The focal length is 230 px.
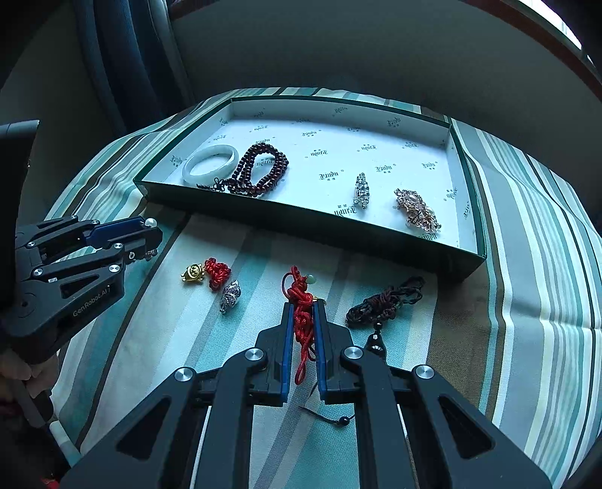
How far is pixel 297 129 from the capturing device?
27.4 cm

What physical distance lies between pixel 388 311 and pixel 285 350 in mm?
76

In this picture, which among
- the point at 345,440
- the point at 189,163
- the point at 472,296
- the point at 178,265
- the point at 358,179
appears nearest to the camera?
the point at 345,440

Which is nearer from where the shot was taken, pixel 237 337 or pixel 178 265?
pixel 237 337

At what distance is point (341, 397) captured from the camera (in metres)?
0.063

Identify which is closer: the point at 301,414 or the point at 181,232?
the point at 301,414

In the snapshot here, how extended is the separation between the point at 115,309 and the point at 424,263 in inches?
10.21

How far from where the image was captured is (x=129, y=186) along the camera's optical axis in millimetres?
245

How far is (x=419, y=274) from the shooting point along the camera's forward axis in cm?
15.2

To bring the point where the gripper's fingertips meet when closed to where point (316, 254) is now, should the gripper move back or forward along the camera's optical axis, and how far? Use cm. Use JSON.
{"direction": "forward", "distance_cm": 4.0}

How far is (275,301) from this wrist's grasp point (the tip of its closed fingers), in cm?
3.0

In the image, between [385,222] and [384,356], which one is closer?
[384,356]

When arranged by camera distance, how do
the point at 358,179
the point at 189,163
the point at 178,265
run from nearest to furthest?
the point at 178,265
the point at 358,179
the point at 189,163

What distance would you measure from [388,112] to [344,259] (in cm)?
21.9

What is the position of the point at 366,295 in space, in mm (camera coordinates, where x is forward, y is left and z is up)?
(149, -42, -29)

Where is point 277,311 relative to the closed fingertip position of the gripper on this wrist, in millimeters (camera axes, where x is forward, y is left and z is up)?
(19, 18, -3)

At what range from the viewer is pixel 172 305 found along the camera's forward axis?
0.503ft

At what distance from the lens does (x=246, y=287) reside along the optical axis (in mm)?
159

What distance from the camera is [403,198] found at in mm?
182

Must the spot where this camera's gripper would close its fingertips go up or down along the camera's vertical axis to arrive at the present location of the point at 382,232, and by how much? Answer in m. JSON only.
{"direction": "up", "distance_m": 0.048}

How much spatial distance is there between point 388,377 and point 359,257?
0.363 ft

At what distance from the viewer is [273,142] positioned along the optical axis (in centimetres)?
26.0

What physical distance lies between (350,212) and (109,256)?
0.182 m

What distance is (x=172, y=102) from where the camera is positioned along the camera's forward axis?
646 mm

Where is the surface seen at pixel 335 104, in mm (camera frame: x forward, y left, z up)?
(263, -43, 199)

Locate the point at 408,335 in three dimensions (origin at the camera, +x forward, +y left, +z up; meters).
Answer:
(0.131, -0.068, -0.054)
